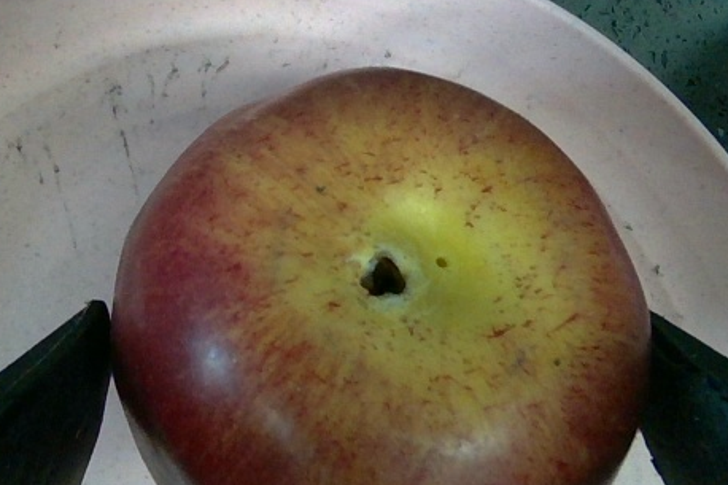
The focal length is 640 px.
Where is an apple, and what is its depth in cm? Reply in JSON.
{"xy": [382, 317], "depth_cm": 7.4}
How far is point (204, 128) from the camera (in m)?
0.146
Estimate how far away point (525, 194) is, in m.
0.081
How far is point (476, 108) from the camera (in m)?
0.087
